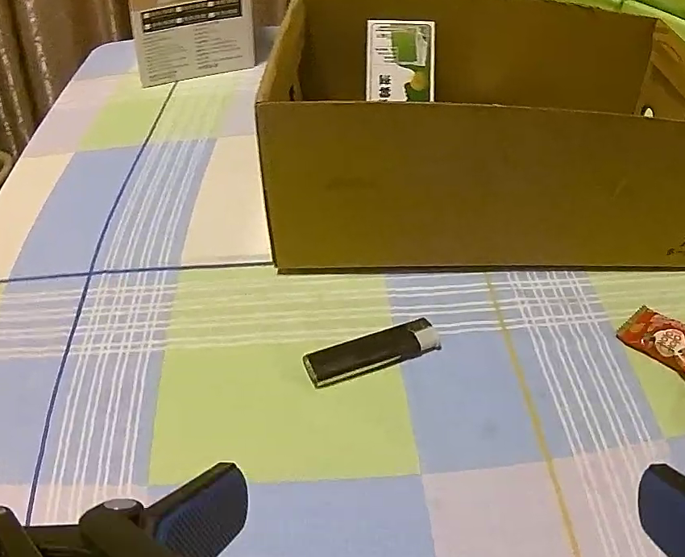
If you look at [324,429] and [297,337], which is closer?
[324,429]

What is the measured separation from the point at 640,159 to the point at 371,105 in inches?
6.64

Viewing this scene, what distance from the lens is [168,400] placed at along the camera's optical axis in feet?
1.106

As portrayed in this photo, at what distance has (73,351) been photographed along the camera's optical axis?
1.195 ft

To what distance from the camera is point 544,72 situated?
0.509m

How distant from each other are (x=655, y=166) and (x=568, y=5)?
210 mm

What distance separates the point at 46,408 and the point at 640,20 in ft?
1.827

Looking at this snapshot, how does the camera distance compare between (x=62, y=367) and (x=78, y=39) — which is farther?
(x=78, y=39)

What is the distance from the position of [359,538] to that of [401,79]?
34.9 cm

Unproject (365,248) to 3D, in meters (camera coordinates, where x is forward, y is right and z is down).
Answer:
(0.393, 0.015, -0.020)

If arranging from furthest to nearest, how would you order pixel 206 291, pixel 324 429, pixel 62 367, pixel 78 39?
1. pixel 78 39
2. pixel 206 291
3. pixel 62 367
4. pixel 324 429

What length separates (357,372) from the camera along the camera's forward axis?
0.342 meters

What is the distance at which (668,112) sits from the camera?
1.488 ft

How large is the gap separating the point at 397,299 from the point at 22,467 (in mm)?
258

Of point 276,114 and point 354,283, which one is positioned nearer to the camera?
point 276,114

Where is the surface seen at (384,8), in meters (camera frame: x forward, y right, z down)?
(0.475, 0.029, -0.230)

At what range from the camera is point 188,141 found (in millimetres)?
537

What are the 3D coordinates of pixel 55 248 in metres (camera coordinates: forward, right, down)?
(0.438, -0.229, -0.027)

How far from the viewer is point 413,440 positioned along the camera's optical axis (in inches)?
12.28

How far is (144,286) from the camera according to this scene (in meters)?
0.405

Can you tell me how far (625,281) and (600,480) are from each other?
0.168 m

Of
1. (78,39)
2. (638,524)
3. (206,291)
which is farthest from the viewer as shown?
(78,39)

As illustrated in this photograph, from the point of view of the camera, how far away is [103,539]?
8.2cm
